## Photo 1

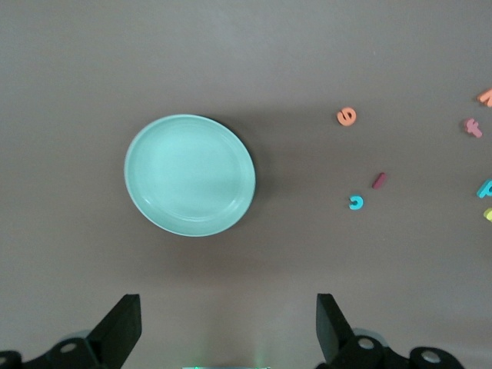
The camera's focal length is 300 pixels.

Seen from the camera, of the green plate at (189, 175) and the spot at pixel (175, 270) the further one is the spot at pixel (175, 270).
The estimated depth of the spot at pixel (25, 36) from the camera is 16 inches.
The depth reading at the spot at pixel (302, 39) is 16 inches.
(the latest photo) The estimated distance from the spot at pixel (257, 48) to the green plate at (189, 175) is 8 inches.
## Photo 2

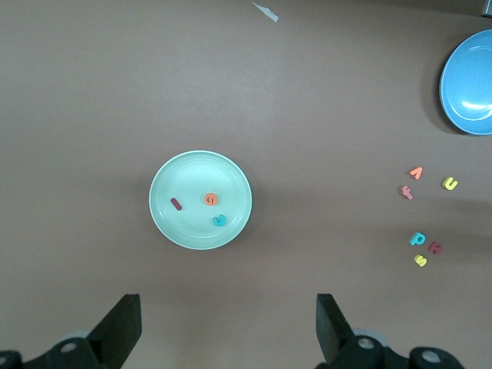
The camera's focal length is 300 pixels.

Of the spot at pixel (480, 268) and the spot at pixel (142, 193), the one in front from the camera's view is the spot at pixel (142, 193).
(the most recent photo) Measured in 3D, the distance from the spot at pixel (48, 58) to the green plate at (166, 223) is 14 inches.
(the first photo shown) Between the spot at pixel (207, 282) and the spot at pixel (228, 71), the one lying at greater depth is the spot at pixel (207, 282).
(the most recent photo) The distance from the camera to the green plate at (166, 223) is 23 inches.
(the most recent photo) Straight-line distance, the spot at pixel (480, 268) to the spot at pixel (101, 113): 35 inches.
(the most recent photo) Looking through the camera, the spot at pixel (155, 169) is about 23 inches away.
